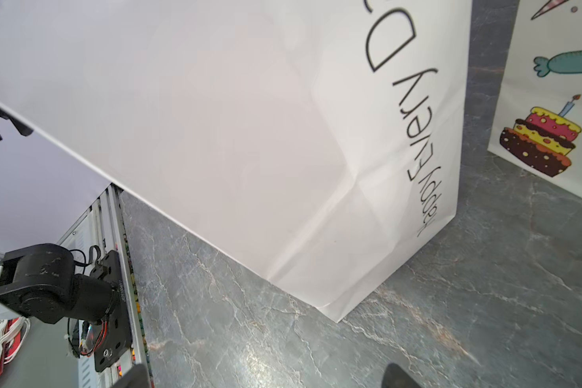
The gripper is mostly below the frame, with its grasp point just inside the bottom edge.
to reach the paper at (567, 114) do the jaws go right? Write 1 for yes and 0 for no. 1
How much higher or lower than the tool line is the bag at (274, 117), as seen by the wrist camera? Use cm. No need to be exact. up by 8 centimetres
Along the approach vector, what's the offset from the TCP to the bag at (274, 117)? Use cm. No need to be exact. 4 centimetres
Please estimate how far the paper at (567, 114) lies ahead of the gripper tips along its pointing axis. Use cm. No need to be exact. 13 centimetres
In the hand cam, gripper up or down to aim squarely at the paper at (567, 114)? up
